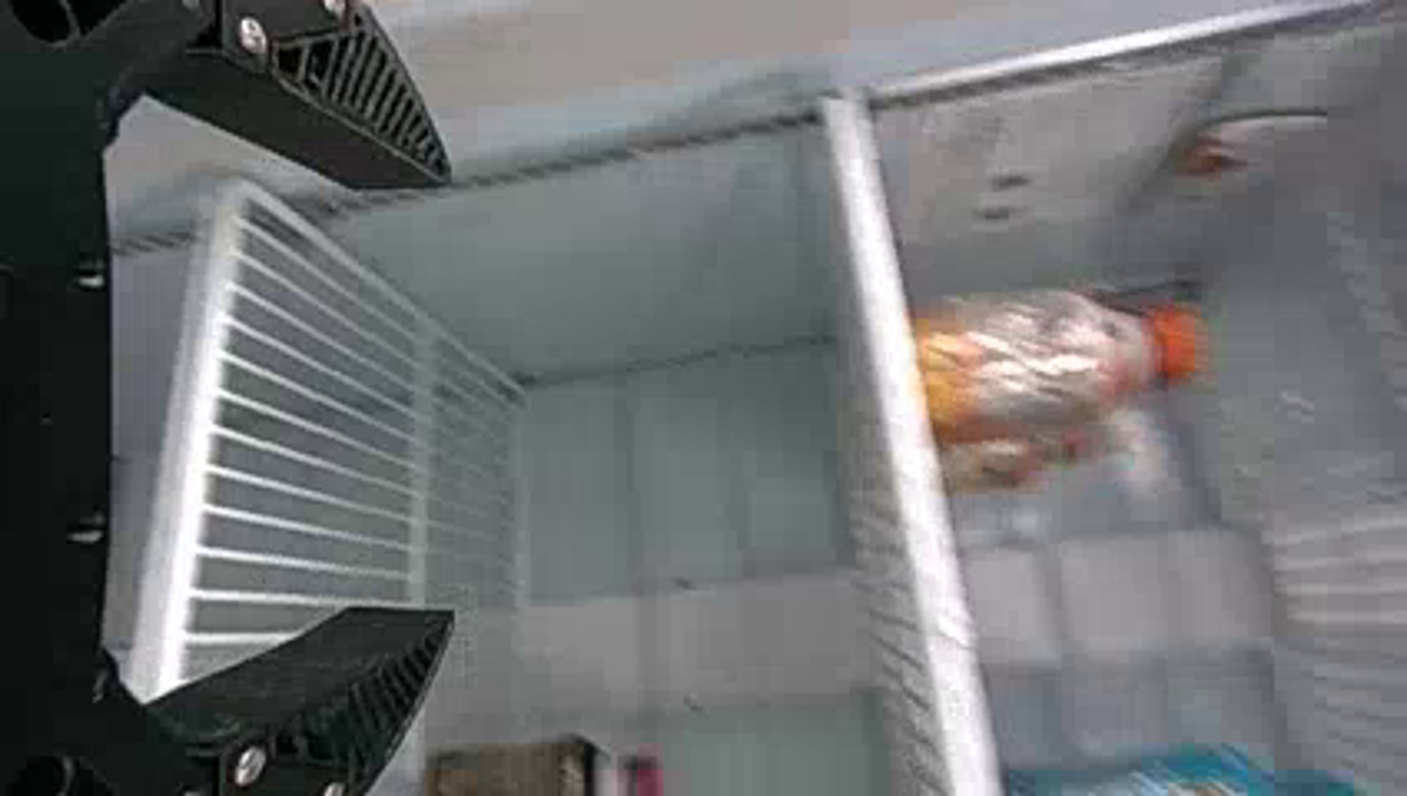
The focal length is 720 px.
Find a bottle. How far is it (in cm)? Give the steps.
Location: (1033, 356)
Opposite edges: (1055, 294), (1065, 426)
Span in the image = √((1065 - 1055)² + (426 - 294)²) = 132 px
Real span ≈ 5.7 cm
Distance from the camera = focal length · real span / span in the image = 720 · 5.7 / 132 = 31.1 cm
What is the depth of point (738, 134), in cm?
34.9
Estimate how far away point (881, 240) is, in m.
0.275
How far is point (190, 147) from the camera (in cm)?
32.4
